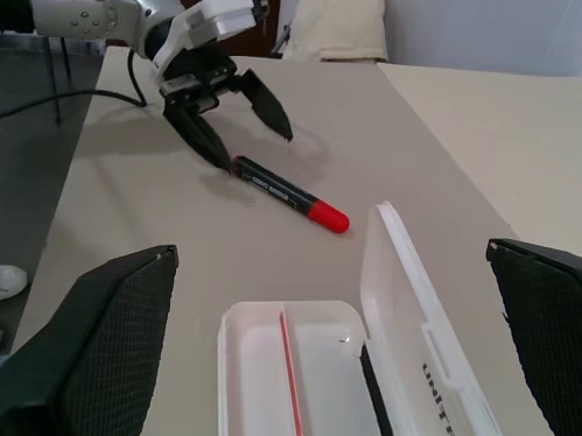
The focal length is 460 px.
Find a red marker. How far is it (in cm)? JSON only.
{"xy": [247, 170], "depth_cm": 39.5}
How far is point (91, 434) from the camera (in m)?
0.06
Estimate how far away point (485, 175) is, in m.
0.50
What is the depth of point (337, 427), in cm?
24.5
